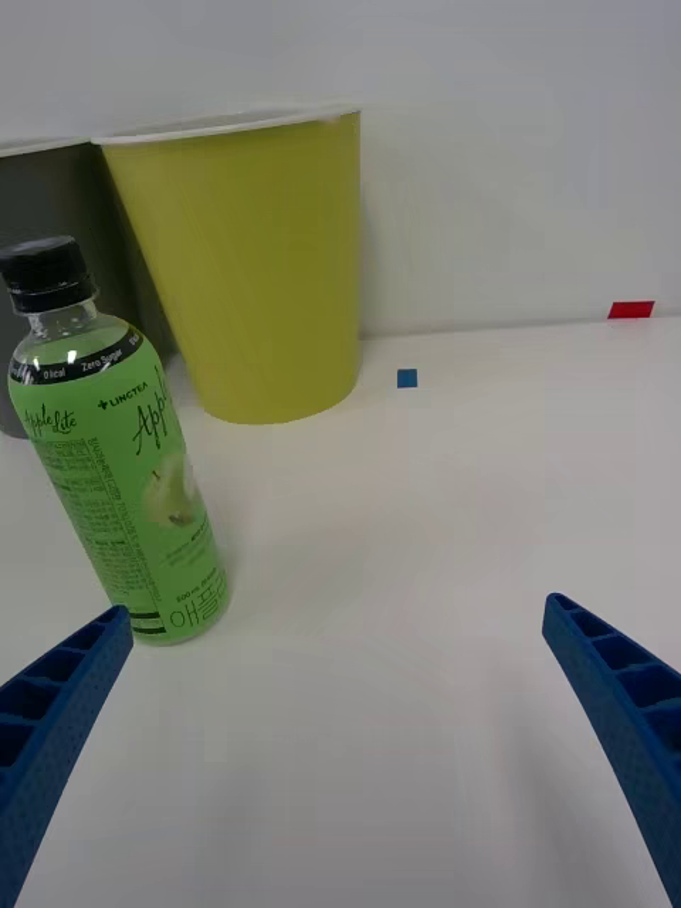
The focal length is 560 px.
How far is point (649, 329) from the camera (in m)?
0.576
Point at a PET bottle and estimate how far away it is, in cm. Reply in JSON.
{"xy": [115, 467], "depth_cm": 23.5}
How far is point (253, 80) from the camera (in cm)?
49.0
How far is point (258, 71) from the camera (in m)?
0.486
